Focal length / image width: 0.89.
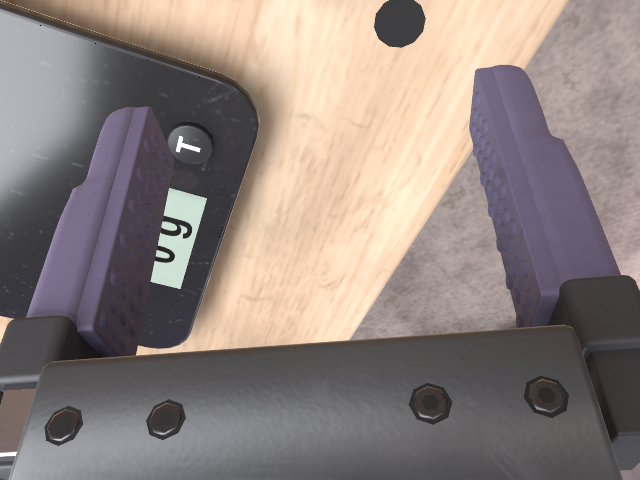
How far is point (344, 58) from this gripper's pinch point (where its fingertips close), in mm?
101

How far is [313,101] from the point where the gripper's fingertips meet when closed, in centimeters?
10.7

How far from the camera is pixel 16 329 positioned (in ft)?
0.290

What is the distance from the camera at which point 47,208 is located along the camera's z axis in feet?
0.808

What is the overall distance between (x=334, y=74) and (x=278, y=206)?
2.79 inches

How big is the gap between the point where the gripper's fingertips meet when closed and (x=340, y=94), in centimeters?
10.6

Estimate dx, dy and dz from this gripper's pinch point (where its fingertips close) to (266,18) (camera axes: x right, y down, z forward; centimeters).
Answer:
(-1.8, -5.3, 8.1)

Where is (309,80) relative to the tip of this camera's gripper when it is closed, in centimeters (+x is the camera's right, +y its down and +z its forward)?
(-0.3, -3.5, 9.7)

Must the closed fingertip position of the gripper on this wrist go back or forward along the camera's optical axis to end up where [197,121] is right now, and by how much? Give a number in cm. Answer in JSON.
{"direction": "forward", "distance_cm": 9.0}

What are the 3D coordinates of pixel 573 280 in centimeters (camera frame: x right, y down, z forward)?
(3.7, 0.6, 8.3)

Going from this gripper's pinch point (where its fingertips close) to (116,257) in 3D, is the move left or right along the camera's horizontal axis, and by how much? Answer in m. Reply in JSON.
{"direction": "left", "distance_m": 0.035}

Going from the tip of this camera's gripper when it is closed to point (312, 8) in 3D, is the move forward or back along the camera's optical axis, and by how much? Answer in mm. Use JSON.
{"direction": "forward", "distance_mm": 79}

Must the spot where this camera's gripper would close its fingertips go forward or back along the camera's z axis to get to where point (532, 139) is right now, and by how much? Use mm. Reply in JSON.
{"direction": "back", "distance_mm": 25}

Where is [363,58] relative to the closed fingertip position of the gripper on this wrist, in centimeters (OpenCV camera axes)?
(1.8, -4.2, 9.1)

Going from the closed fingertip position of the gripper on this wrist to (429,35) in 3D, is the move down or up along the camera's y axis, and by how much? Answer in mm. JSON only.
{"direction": "up", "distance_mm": 49}

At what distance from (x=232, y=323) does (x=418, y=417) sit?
0.269 meters

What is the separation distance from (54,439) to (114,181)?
55 millimetres

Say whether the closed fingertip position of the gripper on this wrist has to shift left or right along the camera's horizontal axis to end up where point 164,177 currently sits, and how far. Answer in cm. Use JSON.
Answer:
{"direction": "left", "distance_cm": 3.3}

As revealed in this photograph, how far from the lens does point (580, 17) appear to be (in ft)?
3.551

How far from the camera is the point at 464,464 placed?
2.41 inches
